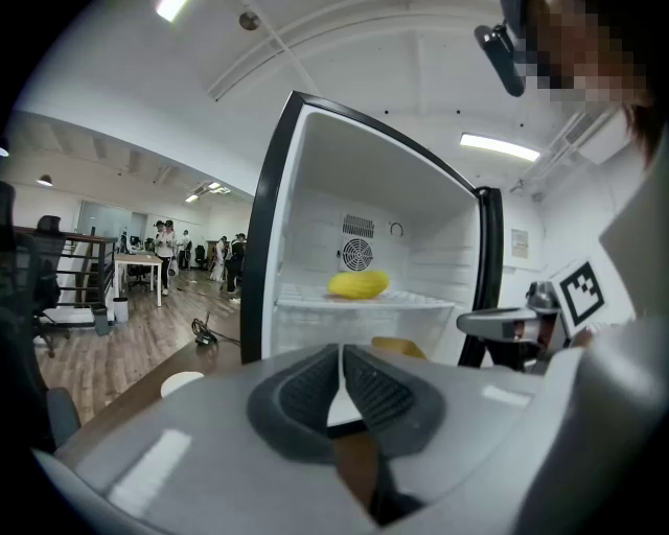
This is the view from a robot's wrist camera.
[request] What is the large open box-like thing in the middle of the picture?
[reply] It looks like an open fridge or freezer with a white interior.
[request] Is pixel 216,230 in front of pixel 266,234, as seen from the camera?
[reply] nope
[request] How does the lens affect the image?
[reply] The wide-angle lens bends straight lines and leaves the corners dark.
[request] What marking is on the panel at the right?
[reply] It has a black and white square marker pattern, like a fiducial tag.
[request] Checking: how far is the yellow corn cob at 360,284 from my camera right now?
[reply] 273 millimetres
